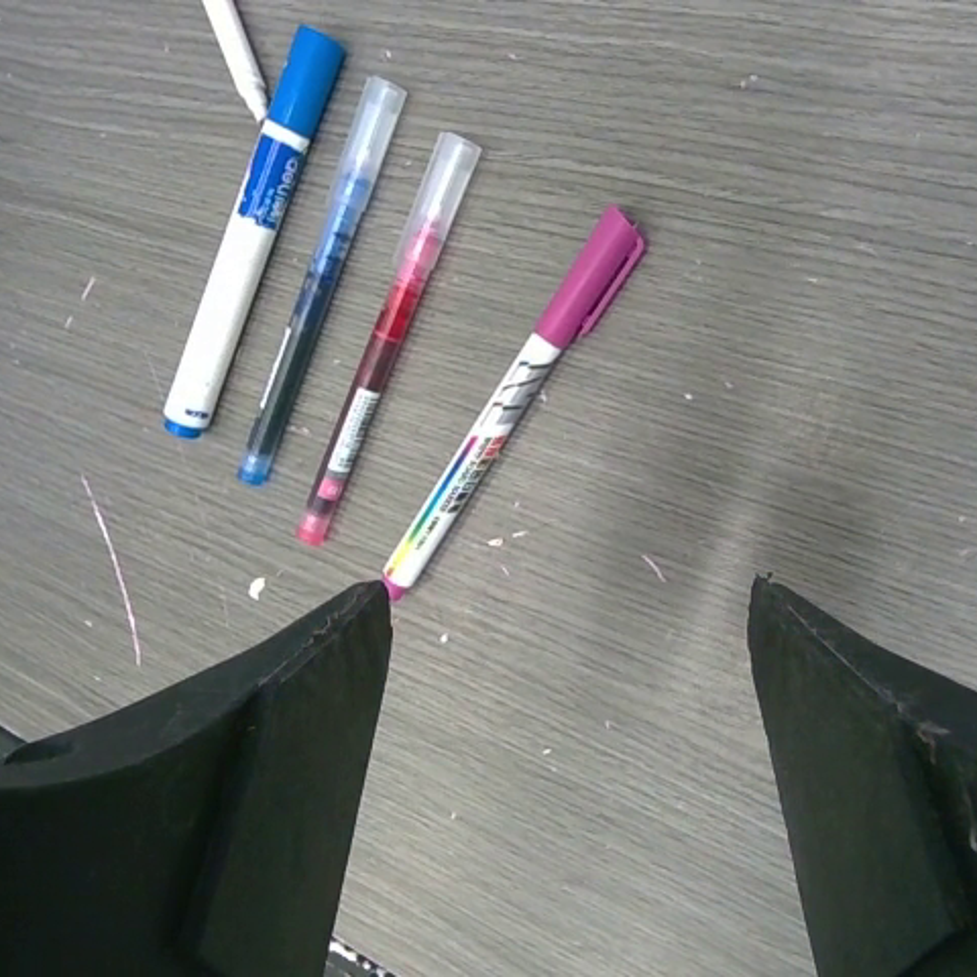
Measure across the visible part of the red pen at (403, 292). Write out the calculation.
Real size ≈ 13.9 cm
Edges: (310, 541), (461, 139)
Apparent size = √((461 − 310)² + (541 − 139)²) = 429 px
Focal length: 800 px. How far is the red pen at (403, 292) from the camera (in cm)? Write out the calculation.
Depth = focal length × real size ÷ apparent size = 800 × 13.9 ÷ 429 = 25.9 cm
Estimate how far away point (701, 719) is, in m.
0.23
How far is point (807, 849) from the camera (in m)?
0.11
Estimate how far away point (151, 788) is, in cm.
6.8
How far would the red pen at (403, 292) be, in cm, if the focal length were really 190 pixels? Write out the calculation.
Depth = focal length × real size ÷ apparent size = 190 × 13.9 ÷ 429 = 6.2 cm
